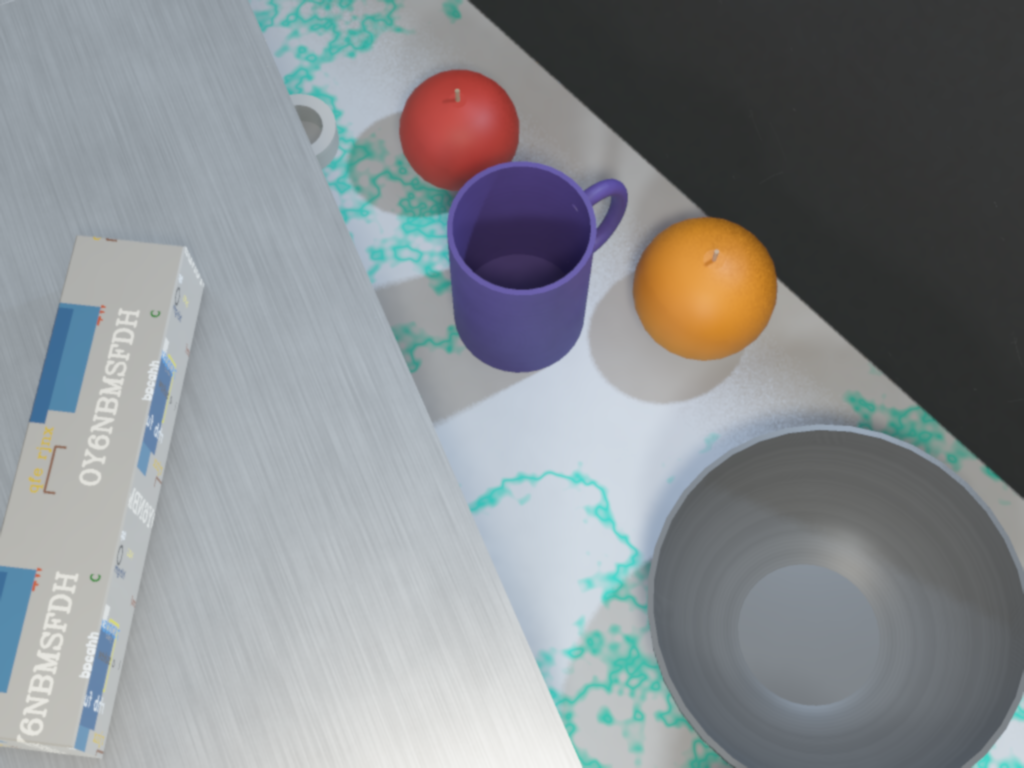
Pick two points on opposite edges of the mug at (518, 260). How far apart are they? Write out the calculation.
Actual size: about 8.3 cm
Edge pixels: (447, 234), (588, 286)
Apparent size = sqrt((588 - 447)^2 + (286 - 234)^2) = 150 px
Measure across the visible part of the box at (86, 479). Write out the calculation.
Actual size: about 19.7 cm
Edge pixels: (28, 749), (138, 241)
Apparent size = sqrt((138 - 28)^2 + (749 - 241)^2) = 520 px
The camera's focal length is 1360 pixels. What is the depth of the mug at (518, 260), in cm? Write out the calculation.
Depth = focal length * actual size / apparent size = 1360 * 8.3 / 150 = 75.3 cm
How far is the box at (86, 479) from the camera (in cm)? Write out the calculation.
Depth = focal length * actual size / apparent size = 1360 * 19.7 / 520 = 51.5 cm
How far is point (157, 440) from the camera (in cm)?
53.2
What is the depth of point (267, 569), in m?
0.53
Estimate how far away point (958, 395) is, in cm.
101.9
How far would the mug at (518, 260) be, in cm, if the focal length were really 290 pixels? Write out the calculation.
Depth = focal length * actual size / apparent size = 290 * 8.3 / 150 = 16.0 cm
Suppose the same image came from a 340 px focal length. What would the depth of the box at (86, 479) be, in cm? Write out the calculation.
Depth = focal length * actual size / apparent size = 340 * 19.7 / 520 = 12.9 cm
